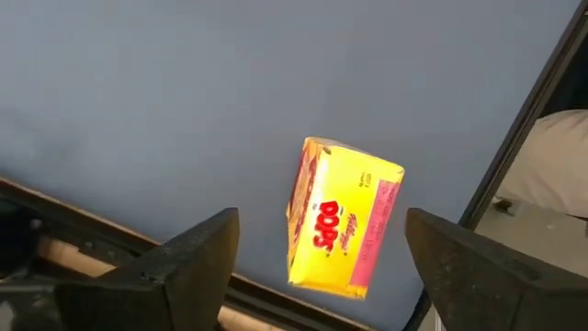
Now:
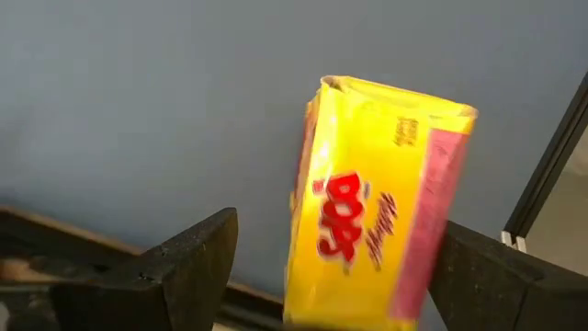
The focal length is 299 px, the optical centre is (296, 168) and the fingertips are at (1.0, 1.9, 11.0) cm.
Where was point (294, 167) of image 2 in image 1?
[291, 184]
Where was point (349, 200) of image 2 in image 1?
[331, 216]
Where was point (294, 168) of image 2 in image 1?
[291, 185]
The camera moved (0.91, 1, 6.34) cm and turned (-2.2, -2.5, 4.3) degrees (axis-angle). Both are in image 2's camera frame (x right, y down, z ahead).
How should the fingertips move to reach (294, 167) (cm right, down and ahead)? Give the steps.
In image 1: (291, 184)
Lens distortion: small
Without the rotation = (291, 184) rotated by (2.2, 2.5, -4.3) degrees = (305, 172)
Disparity in x = 305 − 294 = 11 px
Pixels from centre = 305 − 296 = 9 px
Depth = (focal length × move right − pixels from centre × move ahead) / disparity = (299 × 0.91 − 9 × 6.34) / 11 = (272.09 − 57.06) / 11 = 215.03 / 11 = 19.5 cm
Right of the camera = (x − centre x) × depth / focal length = (294 − 296) × 19.5 / 299 = -0.1 cm
Down from the camera = (y − centre y) × depth / focal length = (167 − 168) × 19.5 / 299 = -0.1 cm
Offset = (right, down, depth) − fingertips = (-0.1, -0.1, 19.5) − (1.0, 1.9, 11.0) = (-1.1, -2.0, 8.5) cm
Between the fingers? no
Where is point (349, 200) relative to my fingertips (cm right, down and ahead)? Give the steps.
In image 1: (331, 216)
Lens distortion: small
Without the rotation = (331, 216) rotated by (2.2, 2.5, -4.3) degrees = (347, 201)
Disparity in x = 347 − 349 = -2 px, too small to triangulate
Depth ≈ 7.5 cm
Right of the camera = (x − centre x) × depth / focal length = (349 − 296) × 7.5 / 299 = 1.3 cm
Down from the camera = (y − centre y) × depth / focal length = (200 − 168) × 7.5 / 299 = 0.8 cm
Offset = (right, down, depth) − fingertips = (1.3, 0.8, 7.5) − (1.0, 1.9, 11.0) = (0.3, -1.1, -3.5) cm
Between the fingers? no
